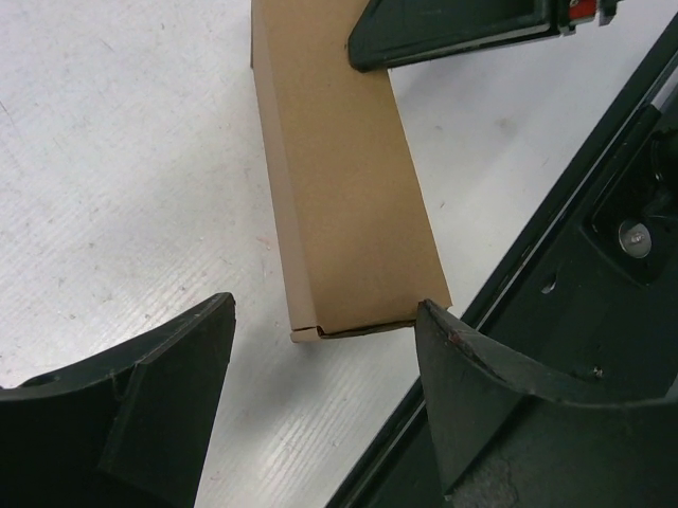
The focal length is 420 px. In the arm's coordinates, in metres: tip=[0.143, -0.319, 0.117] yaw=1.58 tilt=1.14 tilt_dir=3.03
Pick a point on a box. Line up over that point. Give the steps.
Box: at (361, 264)
Where the gripper would land: (322, 306)
Error right in the picture ≈ 0.014 m
Error up in the picture ≈ 0.016 m
Picture right, in the arm's axes = (cos(yaw), sin(yaw)) = (cos(1.58), sin(1.58)) = (-0.009, 1.000)
Picture up, in the arm's axes = (-sin(yaw), cos(yaw)) = (-1.000, -0.009)
Move = error right * picture right + error up * picture up = 0.014 * (-0.009, 1.000) + 0.016 * (-1.000, -0.009) = (-0.016, 0.014) m
Goal = tip + move = (0.143, -0.319) + (-0.016, 0.014) = (0.127, -0.305) m
Distance to move = sqrt((-0.016)^2 + 0.014^2) = 0.021 m
Lined up before the move (within 0.02 m)? 0.021 >= 0.02, so no
